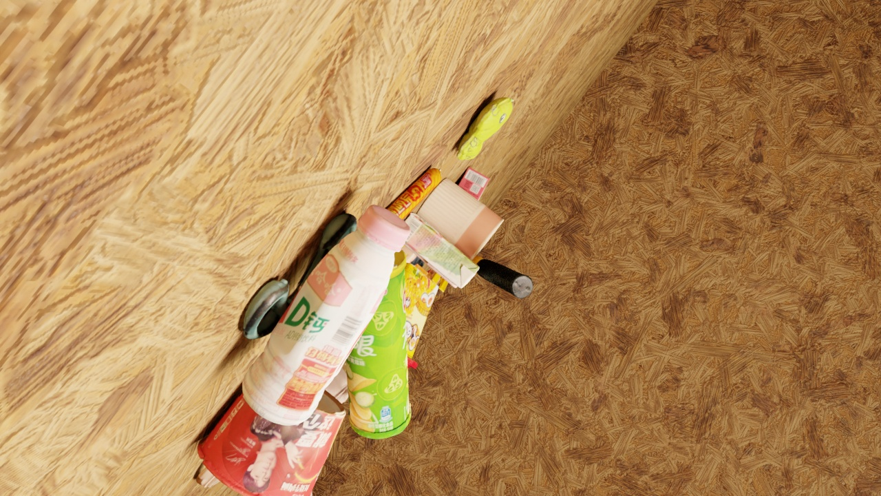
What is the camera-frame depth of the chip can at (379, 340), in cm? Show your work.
Edge pixels: (396, 254), (399, 433)
Physical size parallel to the image plane ≈ 19.1 cm
Size in the image = √((399 − 396)² + (433 − 254)²) = 179 px
Focal length ≈ 630 px
Depth = focal length × physical size ÷ size in the image = 630 × 19.1 ÷ 179 = 67.2 cm
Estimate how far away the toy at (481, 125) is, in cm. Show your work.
Edge pixels: (510, 97), (457, 158)
Physical size parallel to the image plane ≈ 10.2 cm
Size in the image = √((510 − 457)² + (158 − 97)²) = 81 px
Depth = focal length × physical size ÷ size in the image = 630 × 10.2 ÷ 81 = 79.3 cm
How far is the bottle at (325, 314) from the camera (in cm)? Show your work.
Edge pixels: (390, 212), (264, 419)
Physical size parallel to the image plane ≈ 20.3 cm
Size in the image = √((390 − 264)² + (419 − 212)²) = 242 px
Depth = focal length × physical size ÷ size in the image = 630 × 20.3 ÷ 242 = 52.8 cm
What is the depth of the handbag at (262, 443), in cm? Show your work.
Edge pixels: (199, 444), (332, 444)
Physical size parallel to the image plane ≈ 18.3 cm
Size in the image = 332 − 199 = 133 px
Depth = focal length × physical size ÷ size in the image = 630 × 18.3 ÷ 133 = 86.7 cm
